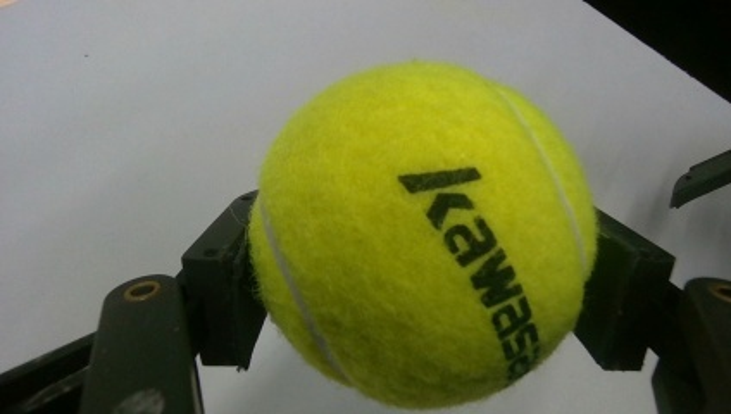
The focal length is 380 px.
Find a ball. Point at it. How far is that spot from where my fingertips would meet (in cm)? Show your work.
Where the fingertips would meet: at (399, 213), depth: about 11.2 cm
Ball: at (423, 233), depth: about 4.1 cm
Forward = object depth - fingertip depth = 4.1 - 11.2 = -7.1 cm
Right of the fingertips: about -0.4 cm
Down from the fingertips: about 0.1 cm
Distance = sqrt(forward^2 + right^2 + down^2) = sqrt((-7.1)^2 + (-0.4)^2 + 0.1^2) = 7.1 cm
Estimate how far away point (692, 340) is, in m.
0.062
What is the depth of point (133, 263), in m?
0.172
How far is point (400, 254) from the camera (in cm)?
4.2
